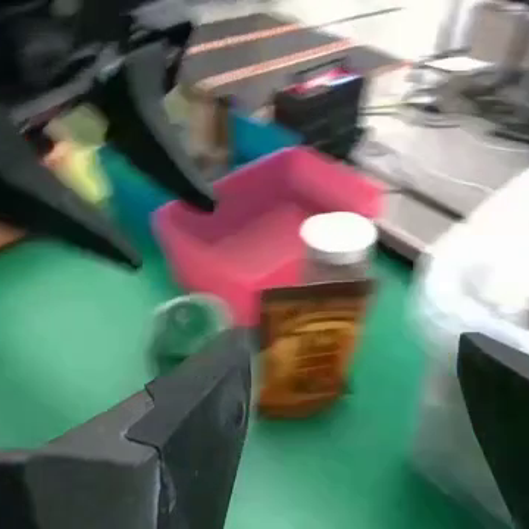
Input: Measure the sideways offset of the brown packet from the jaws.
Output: Left: 13 millimetres
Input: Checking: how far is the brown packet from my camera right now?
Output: Approximately 290 millimetres
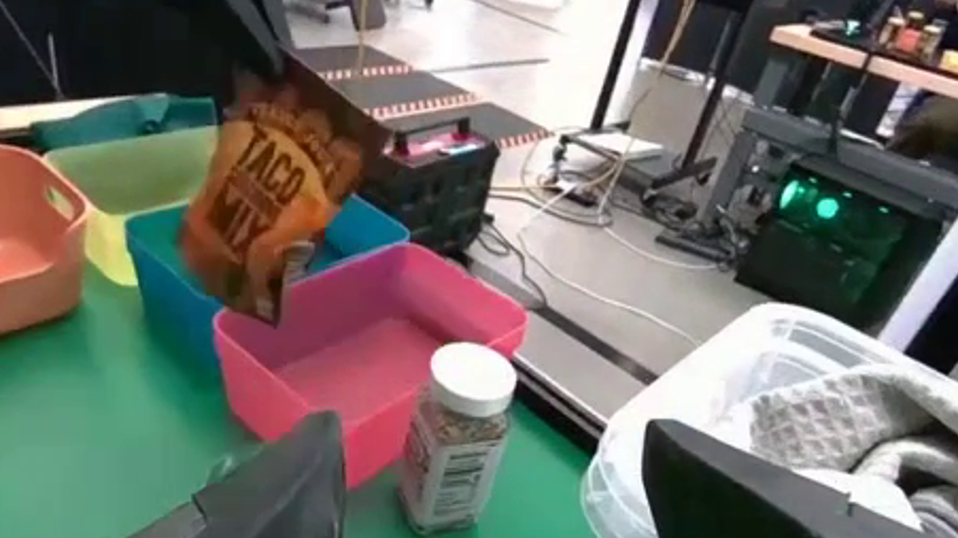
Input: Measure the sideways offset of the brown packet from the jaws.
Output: Left: 71 millimetres
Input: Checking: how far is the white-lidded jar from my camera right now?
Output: Approximately 355 millimetres
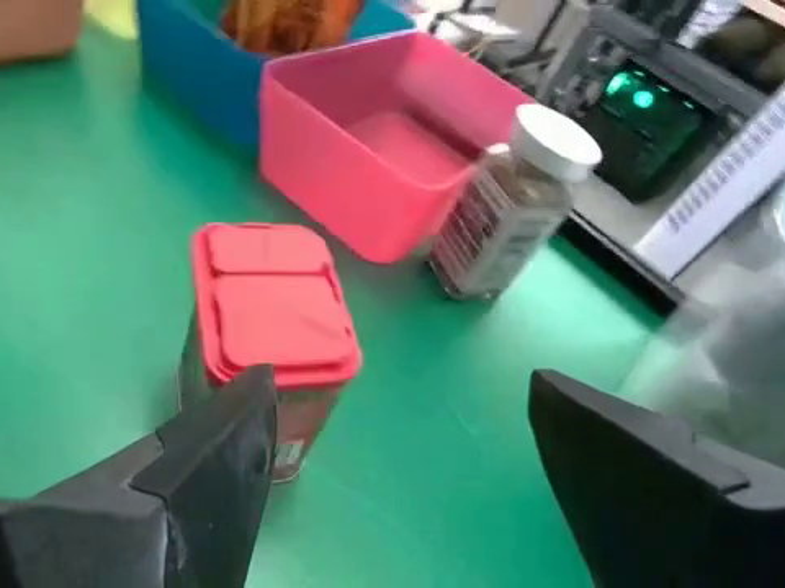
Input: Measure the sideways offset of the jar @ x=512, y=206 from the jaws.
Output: Right: 66 millimetres
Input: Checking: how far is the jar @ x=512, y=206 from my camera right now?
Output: Approximately 270 millimetres
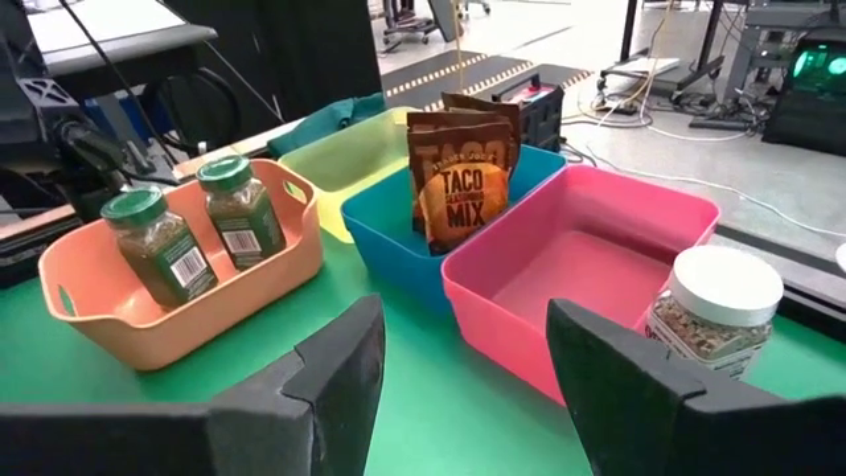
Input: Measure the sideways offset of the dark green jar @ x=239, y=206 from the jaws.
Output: Left: 173 millimetres
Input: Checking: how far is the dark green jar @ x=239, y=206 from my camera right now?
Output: Approximately 365 millimetres
